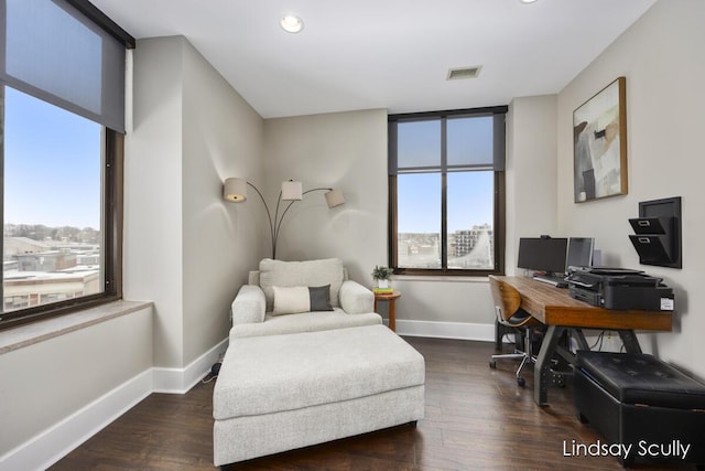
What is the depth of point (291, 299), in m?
2.672
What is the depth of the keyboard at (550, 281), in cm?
266.8
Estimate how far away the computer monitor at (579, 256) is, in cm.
252.1
